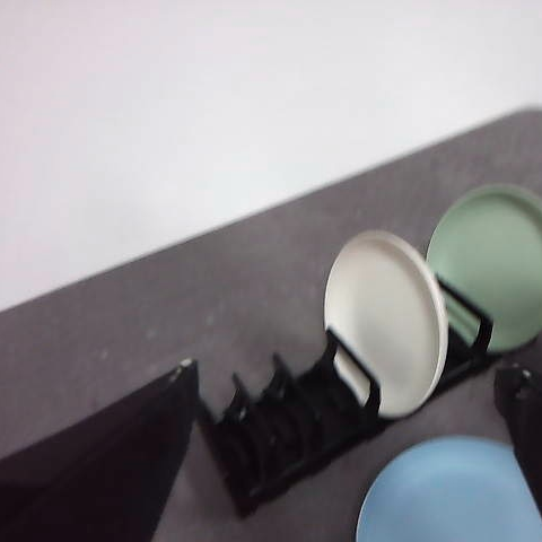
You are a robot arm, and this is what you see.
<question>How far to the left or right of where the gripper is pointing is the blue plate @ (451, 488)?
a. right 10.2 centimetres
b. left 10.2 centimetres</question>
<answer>a</answer>
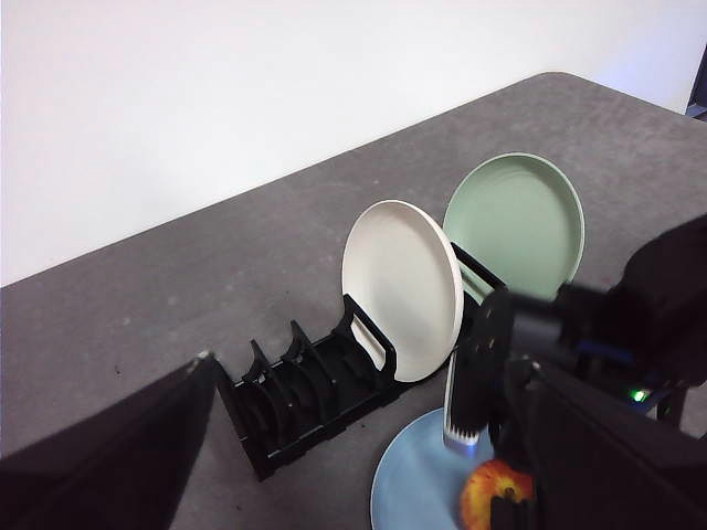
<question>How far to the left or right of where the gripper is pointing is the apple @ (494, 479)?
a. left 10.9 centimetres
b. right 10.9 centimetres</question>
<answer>b</answer>
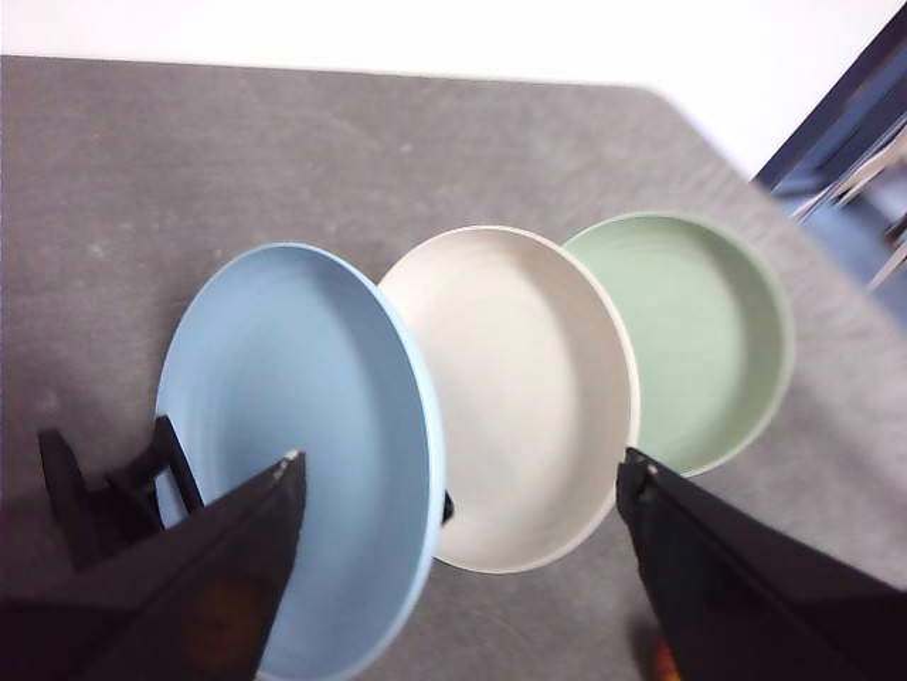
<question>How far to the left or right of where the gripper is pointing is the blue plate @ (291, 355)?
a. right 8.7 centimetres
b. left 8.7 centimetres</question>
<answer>b</answer>
